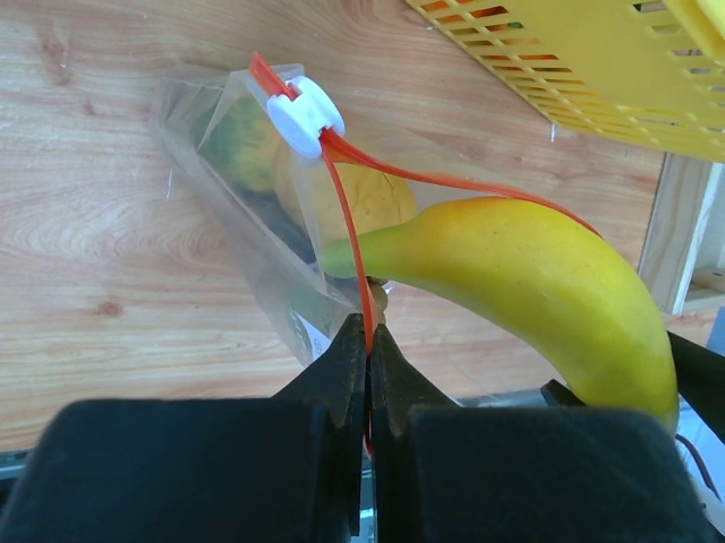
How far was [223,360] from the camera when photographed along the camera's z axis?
0.375m

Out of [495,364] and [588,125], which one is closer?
[588,125]

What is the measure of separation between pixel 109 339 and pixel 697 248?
58.2 cm

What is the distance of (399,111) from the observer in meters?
0.363

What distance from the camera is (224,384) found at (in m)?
0.382

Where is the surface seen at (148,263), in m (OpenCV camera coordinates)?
(-0.165, -0.009, 0.329)

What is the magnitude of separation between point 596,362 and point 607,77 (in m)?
0.222

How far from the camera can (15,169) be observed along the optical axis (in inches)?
11.10

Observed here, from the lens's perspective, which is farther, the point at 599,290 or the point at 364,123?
the point at 364,123

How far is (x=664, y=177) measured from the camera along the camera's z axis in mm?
494

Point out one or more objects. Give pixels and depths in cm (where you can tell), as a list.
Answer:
- white slider [304,117]
- zipper [350,230]
- bag [216,204]
- tabletop [92,250]: 31.3 cm

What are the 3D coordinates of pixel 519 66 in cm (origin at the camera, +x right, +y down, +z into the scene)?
(11.0, -15.3, 32.1)

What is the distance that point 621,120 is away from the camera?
31.5 centimetres

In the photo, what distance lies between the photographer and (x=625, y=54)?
0.758ft

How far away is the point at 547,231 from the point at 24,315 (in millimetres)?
353

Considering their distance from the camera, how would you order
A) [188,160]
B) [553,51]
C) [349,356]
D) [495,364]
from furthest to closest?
[495,364] → [188,160] → [553,51] → [349,356]

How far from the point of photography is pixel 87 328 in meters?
0.328
